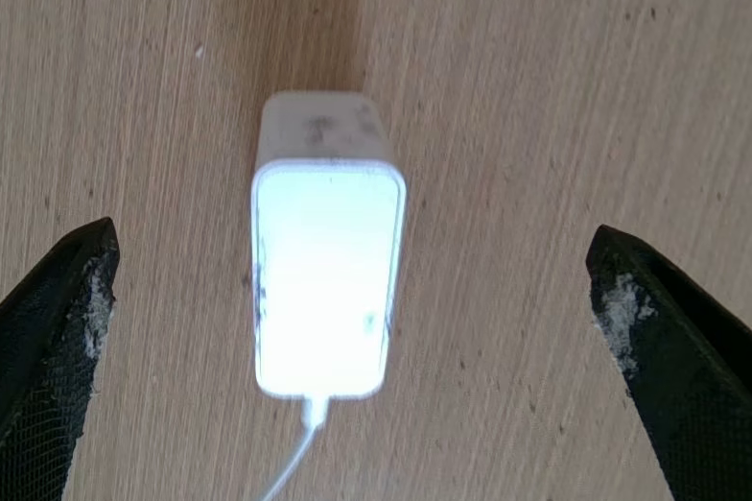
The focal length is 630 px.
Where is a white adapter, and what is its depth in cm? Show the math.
Pixel: (328, 190)
Edge pixels: (252, 246), (400, 246)
Size in pixels = 400 - 252 = 148 px
Real size ~ 2.8 cm
Depth = focal length * real size / size in pixels = 630 * 2.8 / 148 = 11.9 cm
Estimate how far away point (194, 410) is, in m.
0.191
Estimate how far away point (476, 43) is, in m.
0.168
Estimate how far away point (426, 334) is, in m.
0.187
